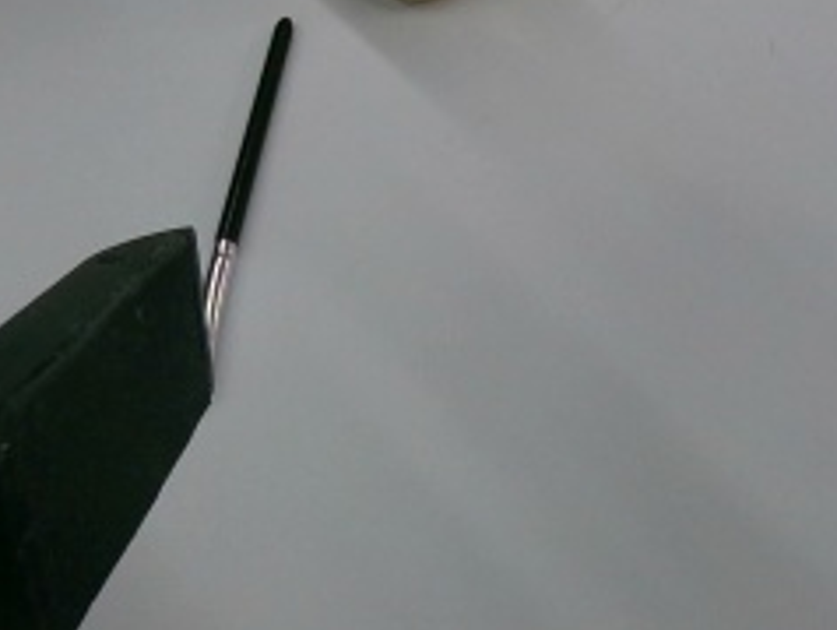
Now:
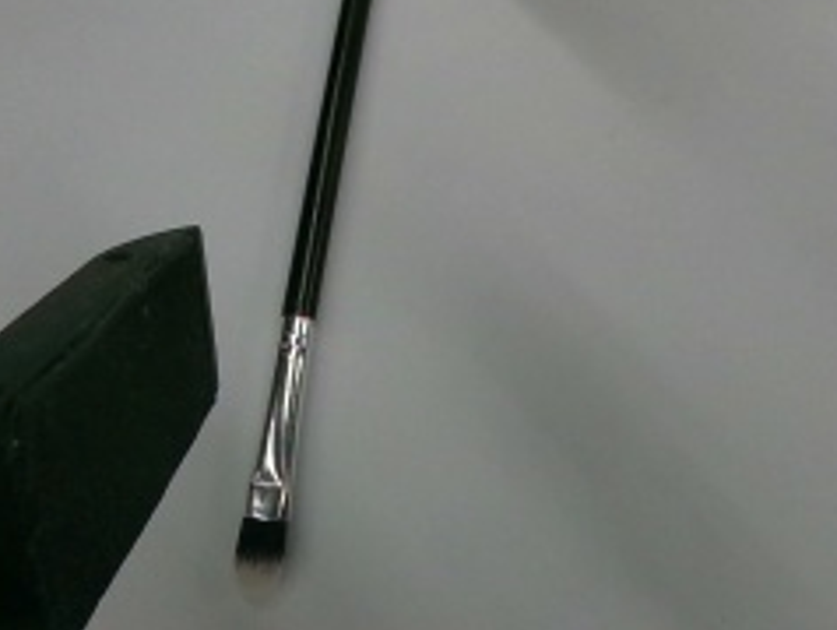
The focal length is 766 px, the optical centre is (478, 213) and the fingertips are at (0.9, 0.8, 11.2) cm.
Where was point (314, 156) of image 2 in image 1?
[233, 179]
